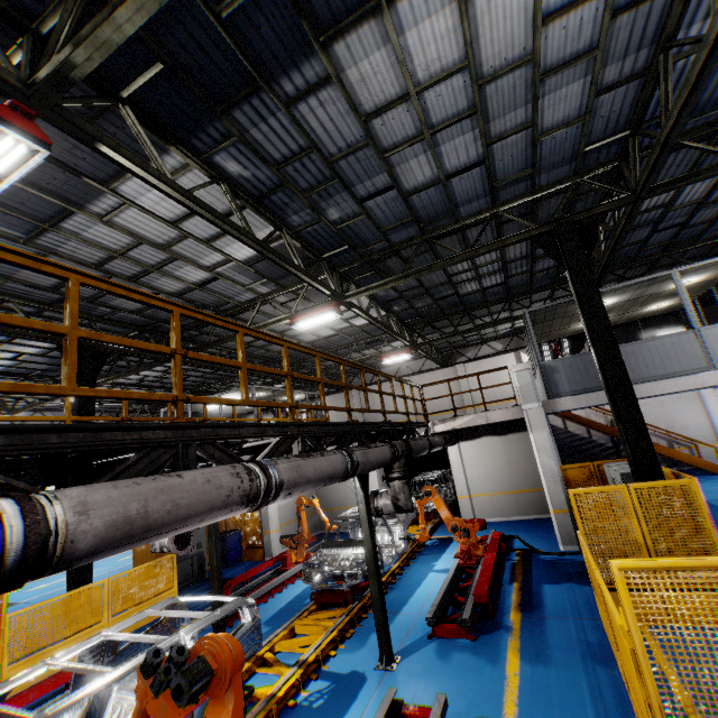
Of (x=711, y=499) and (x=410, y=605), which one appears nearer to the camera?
(x=410, y=605)

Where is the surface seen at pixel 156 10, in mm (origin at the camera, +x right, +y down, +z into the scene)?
(-1947, -3349, 3451)

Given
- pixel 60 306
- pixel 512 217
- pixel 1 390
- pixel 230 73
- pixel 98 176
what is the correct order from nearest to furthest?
pixel 1 390 → pixel 230 73 → pixel 98 176 → pixel 512 217 → pixel 60 306

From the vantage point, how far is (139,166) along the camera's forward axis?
5207mm

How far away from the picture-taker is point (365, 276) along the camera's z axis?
1208 centimetres

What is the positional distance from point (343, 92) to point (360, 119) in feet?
1.92

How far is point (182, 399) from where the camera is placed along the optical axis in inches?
147

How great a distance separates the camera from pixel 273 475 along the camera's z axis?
152 inches

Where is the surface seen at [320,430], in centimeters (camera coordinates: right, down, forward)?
(-65, 119, 600)

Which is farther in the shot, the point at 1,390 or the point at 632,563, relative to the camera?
the point at 632,563

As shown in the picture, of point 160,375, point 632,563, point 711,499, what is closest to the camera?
point 632,563

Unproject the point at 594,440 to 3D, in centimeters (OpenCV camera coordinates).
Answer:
(1331, 461, 2033)

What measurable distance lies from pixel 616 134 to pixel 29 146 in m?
10.1

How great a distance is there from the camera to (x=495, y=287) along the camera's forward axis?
1492 centimetres

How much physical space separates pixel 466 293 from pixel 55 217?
13.2m

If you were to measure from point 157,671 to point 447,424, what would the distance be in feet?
35.0

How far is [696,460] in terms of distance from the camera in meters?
16.5

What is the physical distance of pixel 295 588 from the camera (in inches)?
418

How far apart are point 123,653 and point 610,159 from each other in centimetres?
1318

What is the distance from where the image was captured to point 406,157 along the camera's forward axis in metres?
7.30

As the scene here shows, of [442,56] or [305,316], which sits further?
[305,316]

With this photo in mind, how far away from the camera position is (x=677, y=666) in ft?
16.7

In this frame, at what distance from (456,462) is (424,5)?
47.1 ft
